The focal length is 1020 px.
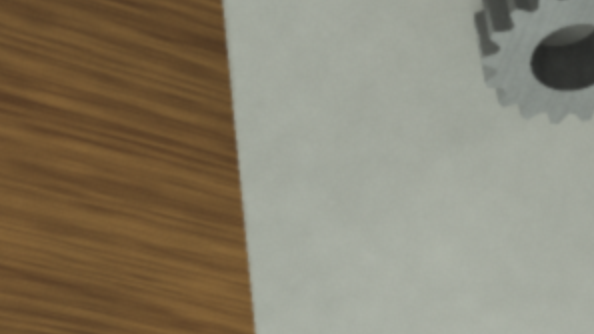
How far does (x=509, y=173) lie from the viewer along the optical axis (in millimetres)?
183

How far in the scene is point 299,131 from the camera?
176mm

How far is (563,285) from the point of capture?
207mm

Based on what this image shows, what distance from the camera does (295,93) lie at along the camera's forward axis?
16.9cm

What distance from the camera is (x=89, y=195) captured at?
267 mm

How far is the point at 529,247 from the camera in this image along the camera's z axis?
0.652 ft

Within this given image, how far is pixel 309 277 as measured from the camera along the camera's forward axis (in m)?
0.206
